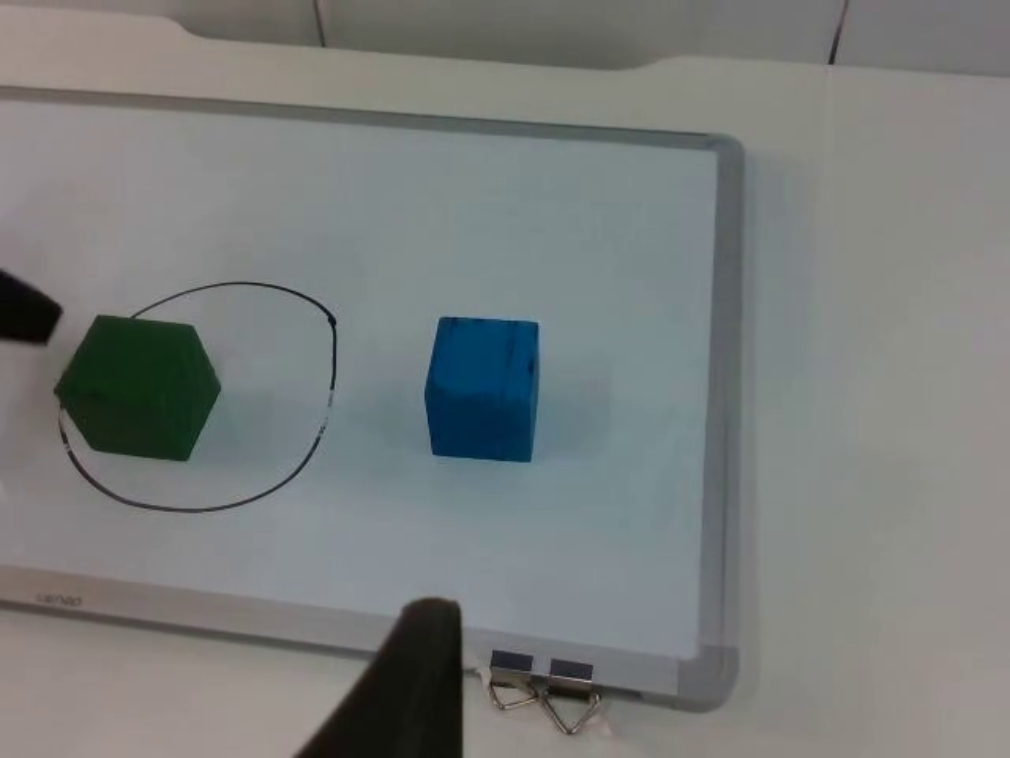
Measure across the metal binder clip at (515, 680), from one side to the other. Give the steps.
Real span ≈ 1.7 cm
Edges: (490, 680), (531, 680)
Apparent span = 531 − 490 = 41 px
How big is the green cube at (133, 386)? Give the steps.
Real span ≈ 7.3 cm
Edges: (61, 378), (217, 396)
Apparent span = √((217 − 61)² + (396 − 378)²) = 157 px
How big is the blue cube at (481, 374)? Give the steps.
Real span ≈ 6.6 cm
Edges: (477, 457), (485, 320)
Apparent span = √((485 − 477)² + (457 − 320)²) = 137 px
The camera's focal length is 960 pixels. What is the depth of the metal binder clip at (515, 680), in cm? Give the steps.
Depth = focal length × real span / apparent span = 960 × 1.7 / 41 = 39.8 cm
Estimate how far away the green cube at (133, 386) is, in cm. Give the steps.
Depth = focal length × real span / apparent span = 960 × 7.3 / 157 = 44.6 cm
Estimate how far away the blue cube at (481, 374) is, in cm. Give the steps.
Depth = focal length × real span / apparent span = 960 × 6.6 / 137 = 46.2 cm
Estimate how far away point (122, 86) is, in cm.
70.5
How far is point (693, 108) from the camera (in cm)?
66.6
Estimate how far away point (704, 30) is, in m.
0.700
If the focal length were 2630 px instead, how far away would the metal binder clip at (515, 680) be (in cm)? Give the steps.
Depth = focal length × real span / apparent span = 2630 × 1.7 / 41 = 109.0 cm
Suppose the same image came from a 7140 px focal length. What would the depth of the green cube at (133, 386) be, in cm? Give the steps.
Depth = focal length × real span / apparent span = 7140 × 7.3 / 157 = 332.0 cm
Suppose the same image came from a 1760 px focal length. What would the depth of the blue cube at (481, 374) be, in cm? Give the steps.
Depth = focal length × real span / apparent span = 1760 × 6.6 / 137 = 84.8 cm
